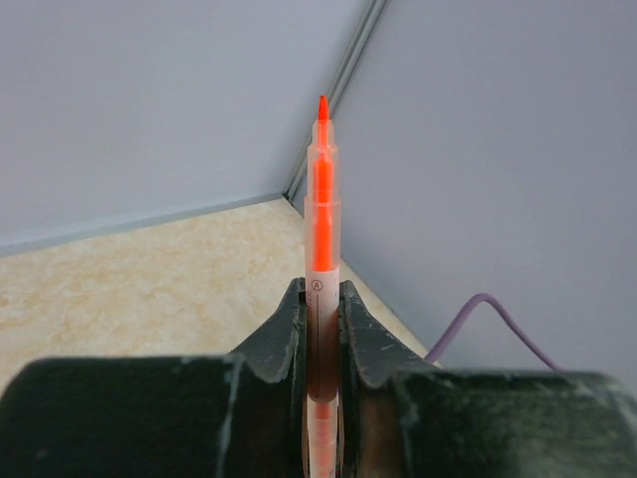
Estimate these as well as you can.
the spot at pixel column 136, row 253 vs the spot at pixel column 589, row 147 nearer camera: the spot at pixel column 589, row 147
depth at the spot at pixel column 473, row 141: 73.6 centimeters
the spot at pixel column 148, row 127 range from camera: 66.4 centimeters
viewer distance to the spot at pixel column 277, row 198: 103.6 centimeters
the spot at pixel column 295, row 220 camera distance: 99.5 centimeters
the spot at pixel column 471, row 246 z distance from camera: 78.6 centimeters
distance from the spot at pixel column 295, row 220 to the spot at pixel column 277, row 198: 8.8 centimeters
